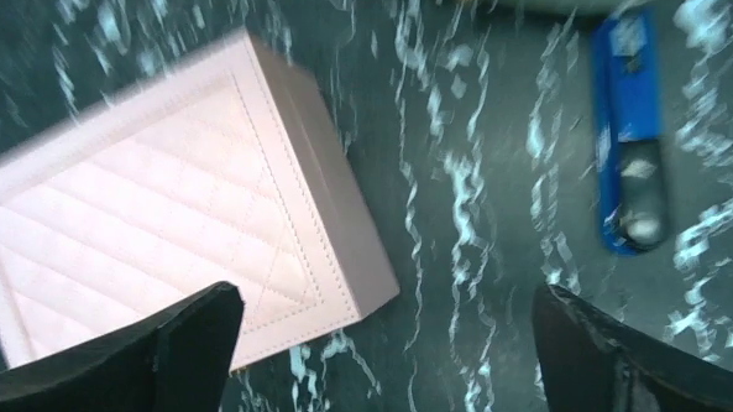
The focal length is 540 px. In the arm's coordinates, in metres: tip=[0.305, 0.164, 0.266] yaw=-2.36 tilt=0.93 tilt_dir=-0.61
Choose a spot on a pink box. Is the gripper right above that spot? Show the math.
Pink box: at (186, 189)
Where the gripper would land: (473, 267)
Error right in the picture ≈ -0.153 m
Error up in the picture ≈ 0.048 m
Picture right, in the arm's axes = (cos(yaw), sin(yaw)) = (cos(-2.36), sin(-2.36)) = (-0.710, -0.704)
Picture up, in the arm's axes = (-sin(yaw), cos(yaw)) = (0.704, -0.710)
Move = error right × picture right + error up × picture up = -0.153 × (-0.710, -0.704) + 0.048 × (0.704, -0.710) = (0.142, 0.074) m
Target = tip + move = (0.305, 0.164) + (0.142, 0.074) = (0.447, 0.238) m
Distance to move = √(0.142² + 0.074²) = 0.160 m
Lined up (within 0.02 m)? 0.160 ≥ 0.02, so no
